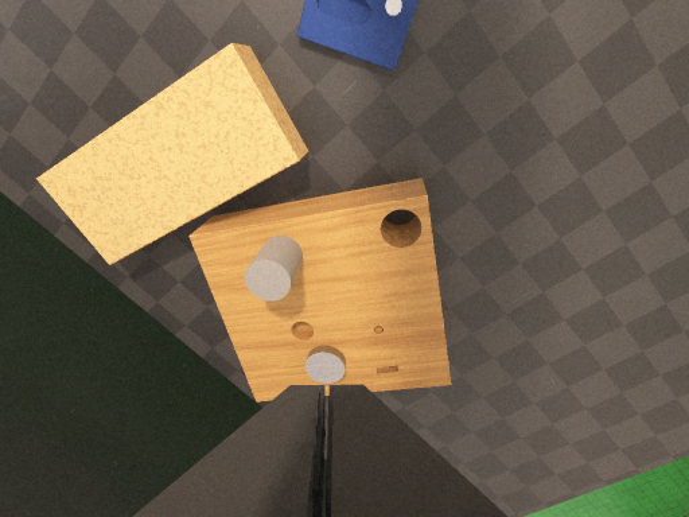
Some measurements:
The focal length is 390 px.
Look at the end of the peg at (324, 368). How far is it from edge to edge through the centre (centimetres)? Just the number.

3.2

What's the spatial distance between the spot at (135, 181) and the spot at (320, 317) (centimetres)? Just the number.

16.3

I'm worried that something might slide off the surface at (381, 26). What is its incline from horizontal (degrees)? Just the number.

0

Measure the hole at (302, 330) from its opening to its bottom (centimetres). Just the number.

1.0

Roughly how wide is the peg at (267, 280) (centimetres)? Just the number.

2.9

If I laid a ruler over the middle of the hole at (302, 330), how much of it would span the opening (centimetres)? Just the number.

1.8

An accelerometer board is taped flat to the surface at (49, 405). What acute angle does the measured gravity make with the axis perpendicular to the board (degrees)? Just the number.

90

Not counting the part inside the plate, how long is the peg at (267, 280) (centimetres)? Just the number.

3.8

